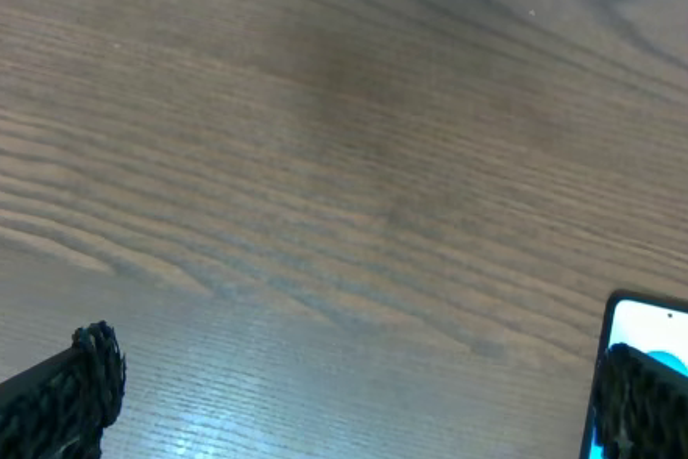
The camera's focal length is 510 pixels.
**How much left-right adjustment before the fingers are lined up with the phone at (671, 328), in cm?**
19.8cm right

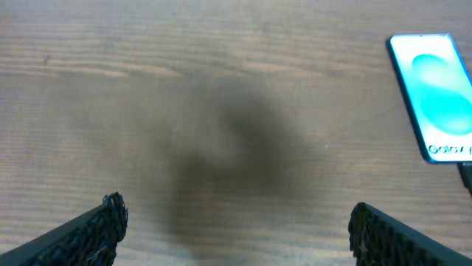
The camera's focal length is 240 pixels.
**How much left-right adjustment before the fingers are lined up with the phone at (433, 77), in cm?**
21.9cm right

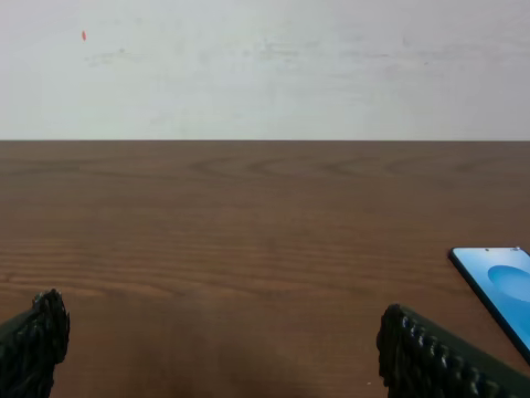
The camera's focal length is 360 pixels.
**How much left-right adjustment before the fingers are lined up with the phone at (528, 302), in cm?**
26.4cm right

